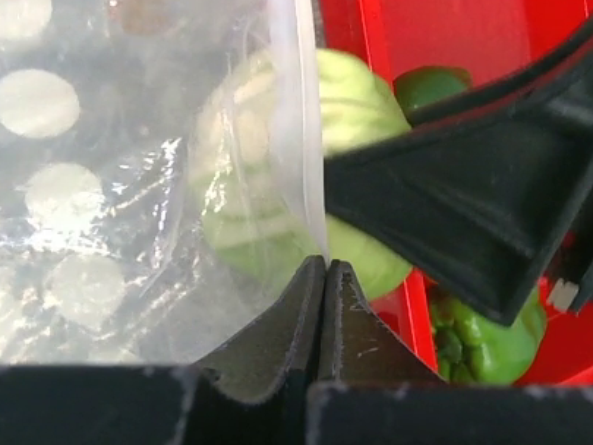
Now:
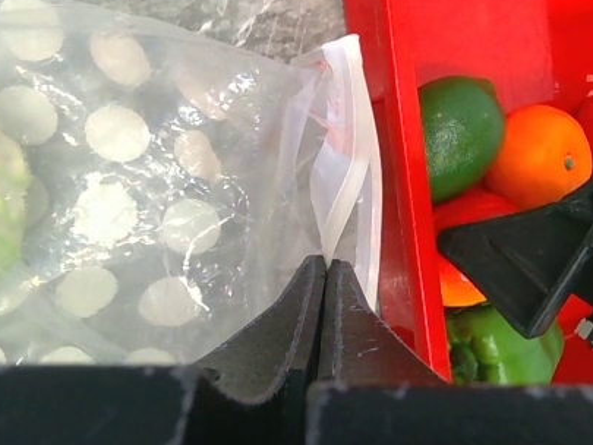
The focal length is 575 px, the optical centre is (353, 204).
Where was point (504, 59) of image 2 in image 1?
[480, 46]
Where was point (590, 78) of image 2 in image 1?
hidden
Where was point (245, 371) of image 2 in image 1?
on the gripper
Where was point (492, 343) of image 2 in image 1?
[474, 324]
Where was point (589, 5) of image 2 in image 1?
out of view
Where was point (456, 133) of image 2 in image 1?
hidden
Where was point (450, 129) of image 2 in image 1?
hidden
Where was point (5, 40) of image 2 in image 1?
out of view
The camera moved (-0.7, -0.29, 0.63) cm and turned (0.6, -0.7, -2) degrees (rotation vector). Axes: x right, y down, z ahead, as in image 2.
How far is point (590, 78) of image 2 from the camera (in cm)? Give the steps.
Match in image 1: hidden, so can't triangulate
Depth ≈ 46.9 cm
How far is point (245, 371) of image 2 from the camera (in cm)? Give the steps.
Match in image 1: it moves with the camera, so can't triangulate
Depth ≈ 7.7 cm
